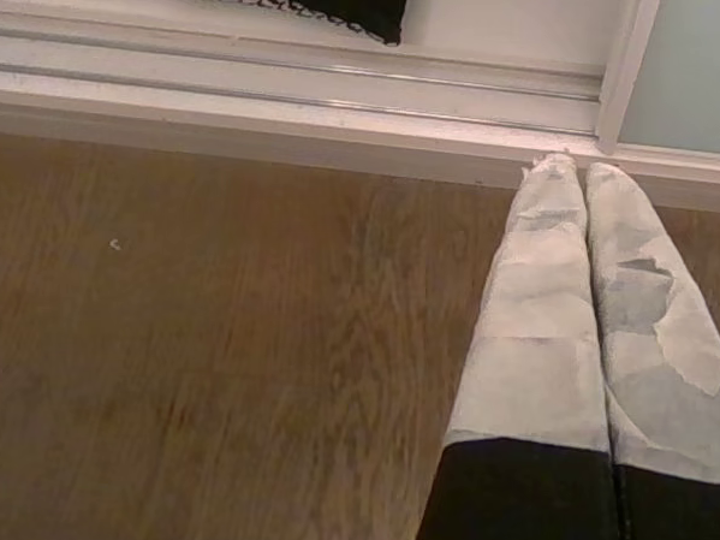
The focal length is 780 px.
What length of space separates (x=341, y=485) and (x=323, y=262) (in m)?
0.210

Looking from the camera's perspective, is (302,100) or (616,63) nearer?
(616,63)

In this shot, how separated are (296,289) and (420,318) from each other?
0.400ft

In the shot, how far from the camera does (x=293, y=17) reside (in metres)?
0.793

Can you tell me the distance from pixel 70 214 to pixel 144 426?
0.763ft

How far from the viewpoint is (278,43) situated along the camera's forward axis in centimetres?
79.2

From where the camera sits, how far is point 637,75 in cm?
59.7

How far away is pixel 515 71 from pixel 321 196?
23.2 cm

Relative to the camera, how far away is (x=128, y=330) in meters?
0.770

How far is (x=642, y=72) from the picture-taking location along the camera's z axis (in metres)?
0.595

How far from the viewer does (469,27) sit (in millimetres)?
768

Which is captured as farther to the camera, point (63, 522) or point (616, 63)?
point (63, 522)

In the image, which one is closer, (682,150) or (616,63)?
(616,63)

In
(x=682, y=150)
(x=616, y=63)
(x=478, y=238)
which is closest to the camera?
(x=616, y=63)

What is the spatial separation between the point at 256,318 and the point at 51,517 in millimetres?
231

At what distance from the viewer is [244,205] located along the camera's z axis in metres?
0.807

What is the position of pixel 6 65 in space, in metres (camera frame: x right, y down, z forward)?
(-0.338, -0.201, 0.817)

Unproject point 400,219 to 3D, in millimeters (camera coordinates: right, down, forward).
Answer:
(43, -50, 780)

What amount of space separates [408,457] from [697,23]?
43.4 cm

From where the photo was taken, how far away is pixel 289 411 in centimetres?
72.1

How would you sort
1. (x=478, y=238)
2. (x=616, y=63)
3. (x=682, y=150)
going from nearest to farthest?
(x=616, y=63)
(x=682, y=150)
(x=478, y=238)

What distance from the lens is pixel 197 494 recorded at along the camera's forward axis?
2.310ft

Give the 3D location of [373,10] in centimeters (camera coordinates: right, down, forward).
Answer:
(1.3, -23.5, 69.9)
